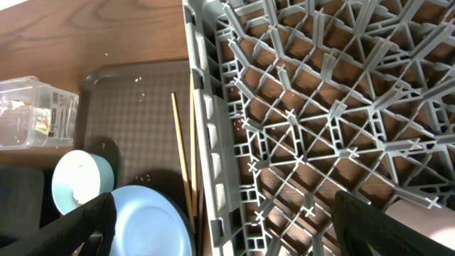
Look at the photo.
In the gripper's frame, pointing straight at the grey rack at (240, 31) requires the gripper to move up.
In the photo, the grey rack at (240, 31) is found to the right of the gripper.
